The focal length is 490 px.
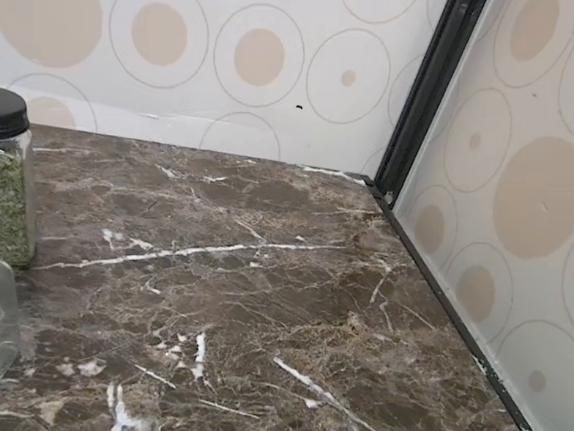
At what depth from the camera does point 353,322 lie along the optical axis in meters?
0.399

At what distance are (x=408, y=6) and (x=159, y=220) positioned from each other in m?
0.366

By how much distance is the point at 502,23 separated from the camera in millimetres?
552

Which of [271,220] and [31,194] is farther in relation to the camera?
[271,220]

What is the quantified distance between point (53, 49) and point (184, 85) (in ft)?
0.460

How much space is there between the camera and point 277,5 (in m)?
0.563

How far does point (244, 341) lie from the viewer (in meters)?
0.349

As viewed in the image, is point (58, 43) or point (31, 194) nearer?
point (31, 194)

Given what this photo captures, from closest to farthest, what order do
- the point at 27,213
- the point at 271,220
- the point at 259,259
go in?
the point at 27,213, the point at 259,259, the point at 271,220

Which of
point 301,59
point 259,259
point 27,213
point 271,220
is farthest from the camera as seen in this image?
point 301,59

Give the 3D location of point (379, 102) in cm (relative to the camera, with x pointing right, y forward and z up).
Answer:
(11.3, 64.4, 12.6)

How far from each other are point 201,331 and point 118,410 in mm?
84

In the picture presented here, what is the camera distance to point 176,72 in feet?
1.880

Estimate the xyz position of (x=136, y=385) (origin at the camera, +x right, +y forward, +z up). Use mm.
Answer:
(-94, 291, -99)

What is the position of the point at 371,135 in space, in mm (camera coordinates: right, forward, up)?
(107, 663, 92)

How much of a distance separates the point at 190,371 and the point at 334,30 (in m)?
0.415

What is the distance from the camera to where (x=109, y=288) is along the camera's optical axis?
354mm

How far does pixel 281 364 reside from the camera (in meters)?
0.340

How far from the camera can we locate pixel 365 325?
1.314 ft

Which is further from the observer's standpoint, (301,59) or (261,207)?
(301,59)

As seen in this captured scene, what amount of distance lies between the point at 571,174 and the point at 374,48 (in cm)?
26.6

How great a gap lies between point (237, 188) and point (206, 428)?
0.284 m

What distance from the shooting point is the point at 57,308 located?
1.063 feet
